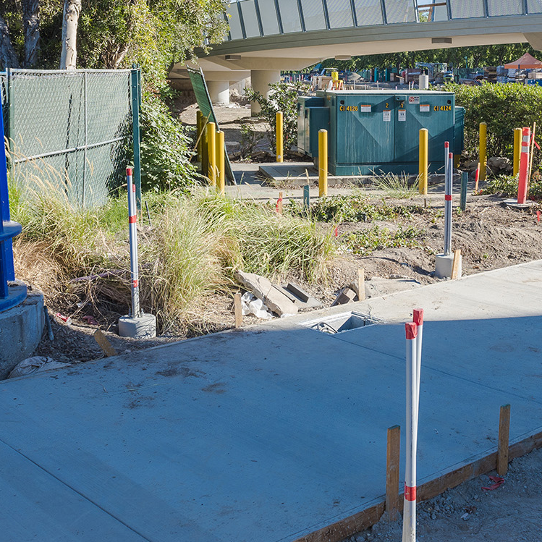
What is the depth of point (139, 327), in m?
7.48
